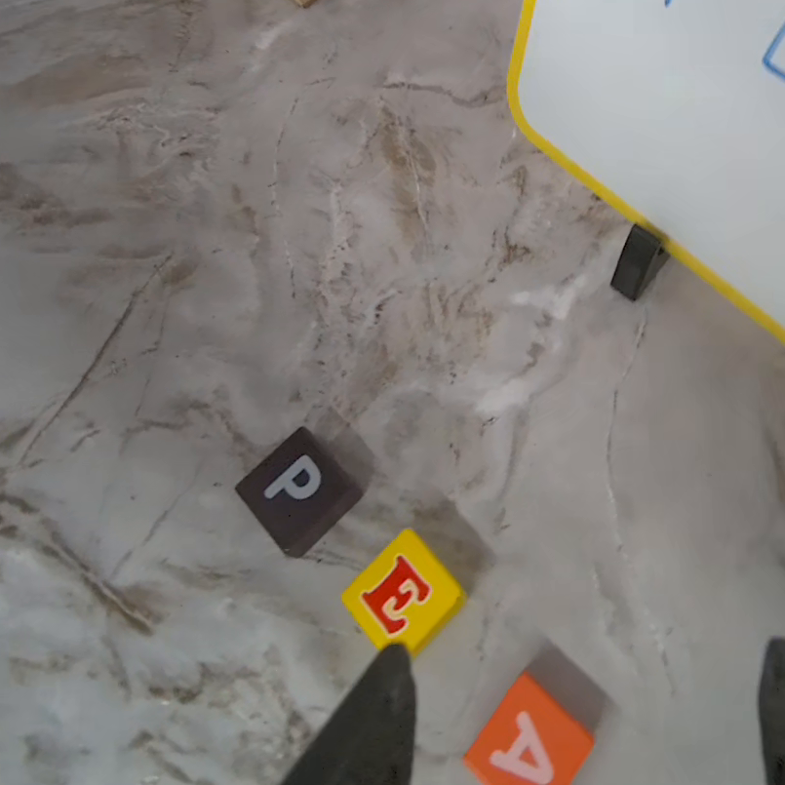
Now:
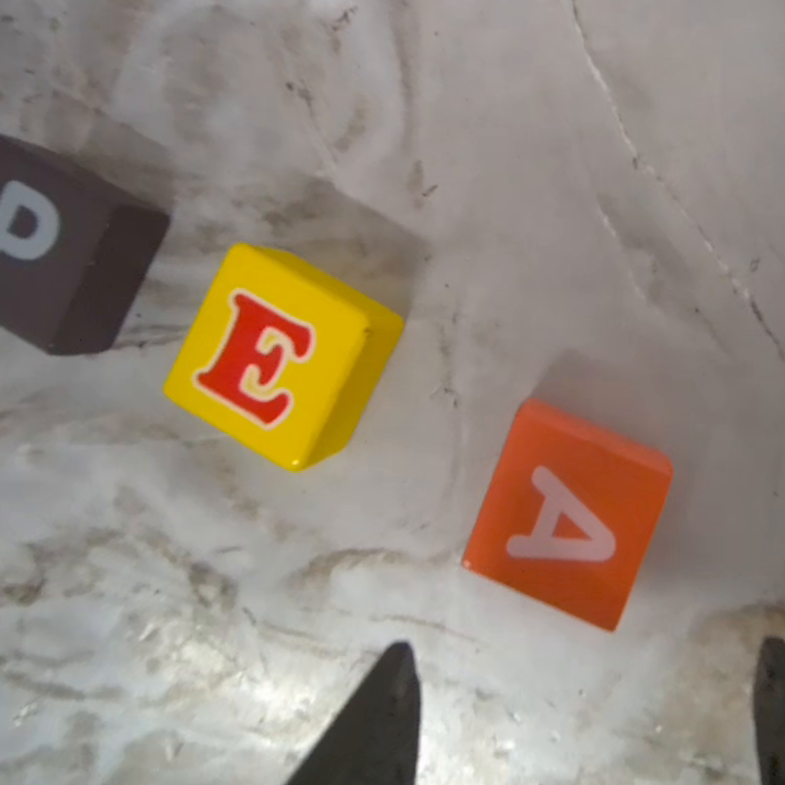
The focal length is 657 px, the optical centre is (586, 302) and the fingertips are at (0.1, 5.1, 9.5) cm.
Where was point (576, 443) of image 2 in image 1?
[546, 704]
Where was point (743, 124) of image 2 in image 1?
[680, 547]
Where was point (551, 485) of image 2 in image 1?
[526, 725]
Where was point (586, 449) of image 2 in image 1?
[550, 710]
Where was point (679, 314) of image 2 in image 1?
[621, 646]
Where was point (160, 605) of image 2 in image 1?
[263, 732]
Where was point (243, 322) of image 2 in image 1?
[397, 572]
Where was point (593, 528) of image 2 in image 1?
[542, 761]
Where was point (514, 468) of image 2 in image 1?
[509, 708]
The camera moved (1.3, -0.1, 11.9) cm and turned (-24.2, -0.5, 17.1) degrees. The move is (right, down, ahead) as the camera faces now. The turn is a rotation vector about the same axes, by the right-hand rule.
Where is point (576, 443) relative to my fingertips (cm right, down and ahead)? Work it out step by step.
Same point in image 1: (546, 704)
Lens distortion: small, but non-square pixels can throw off triangulation
Depth by eye ~ 11.6 cm
Right of the camera ~ -0.2 cm
Down from the camera ~ 2.3 cm
Offset = (right, down, depth) - fingertips = (-0.2, 2.3, 11.6) - (0.1, 5.1, 9.5) = (-0.3, -2.8, 2.1) cm
If I closed now, would that point be between the fingertips? no
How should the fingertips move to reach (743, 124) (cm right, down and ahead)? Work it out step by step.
Same point in image 1: (680, 547)
Lens distortion: small, but non-square pixels can throw off triangulation
Depth by eye ~ 13.1 cm
Right of the camera ~ 3.1 cm
Down from the camera ~ -3.3 cm
Offset = (right, down, depth) - fingertips = (3.1, -3.3, 13.1) - (0.1, 5.1, 9.5) = (3.0, -8.4, 3.6) cm
If I closed now, would that point be between the fingertips? no
